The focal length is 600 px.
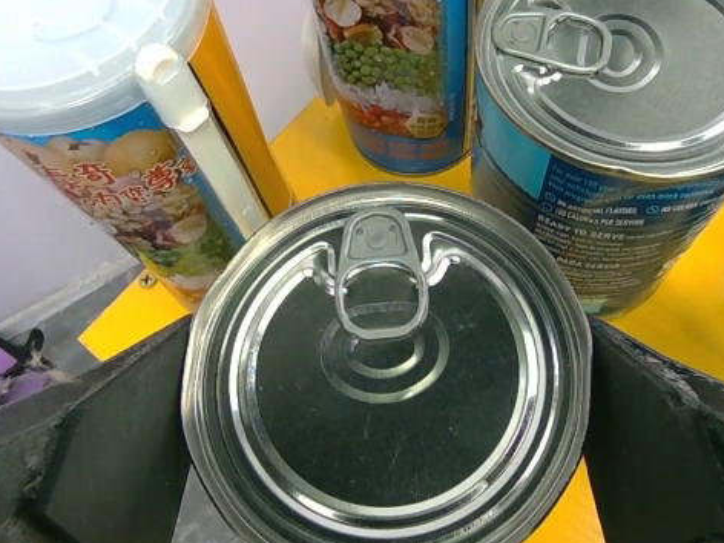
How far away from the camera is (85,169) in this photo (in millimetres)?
145

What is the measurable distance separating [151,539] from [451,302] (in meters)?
0.07

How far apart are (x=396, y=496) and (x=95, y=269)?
24.62 inches

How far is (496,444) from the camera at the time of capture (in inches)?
4.48

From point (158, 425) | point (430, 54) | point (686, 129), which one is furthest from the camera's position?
point (430, 54)

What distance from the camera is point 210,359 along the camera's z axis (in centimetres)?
12.7

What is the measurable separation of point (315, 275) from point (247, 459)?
4.1 centimetres

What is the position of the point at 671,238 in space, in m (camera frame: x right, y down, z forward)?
(0.089, -0.009, 0.167)

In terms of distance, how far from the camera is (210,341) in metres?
0.13

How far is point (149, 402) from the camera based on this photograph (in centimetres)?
11.0

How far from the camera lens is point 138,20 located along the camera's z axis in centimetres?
12.7

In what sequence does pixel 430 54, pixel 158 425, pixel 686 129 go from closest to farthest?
pixel 158 425, pixel 686 129, pixel 430 54

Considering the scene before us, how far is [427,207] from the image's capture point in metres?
0.14

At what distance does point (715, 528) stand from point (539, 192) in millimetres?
99

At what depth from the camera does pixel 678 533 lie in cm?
8.7

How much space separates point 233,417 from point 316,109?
7.89 inches

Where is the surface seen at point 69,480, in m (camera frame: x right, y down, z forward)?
(-0.040, 0.028, 0.084)

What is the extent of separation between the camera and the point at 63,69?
12.4 cm

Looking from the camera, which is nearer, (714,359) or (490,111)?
(490,111)

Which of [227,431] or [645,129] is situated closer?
[227,431]

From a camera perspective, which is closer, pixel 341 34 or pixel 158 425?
pixel 158 425

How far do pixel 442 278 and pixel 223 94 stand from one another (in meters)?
0.07

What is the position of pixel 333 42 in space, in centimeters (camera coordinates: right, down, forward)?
(-1.0, -8.1, 20.9)
